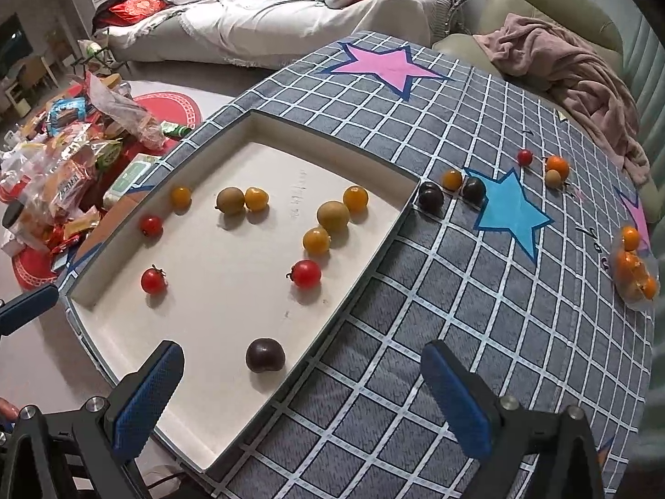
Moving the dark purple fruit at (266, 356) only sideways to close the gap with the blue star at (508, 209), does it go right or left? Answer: right
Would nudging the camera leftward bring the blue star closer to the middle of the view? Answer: no
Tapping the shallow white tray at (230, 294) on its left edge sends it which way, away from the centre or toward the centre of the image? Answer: toward the centre
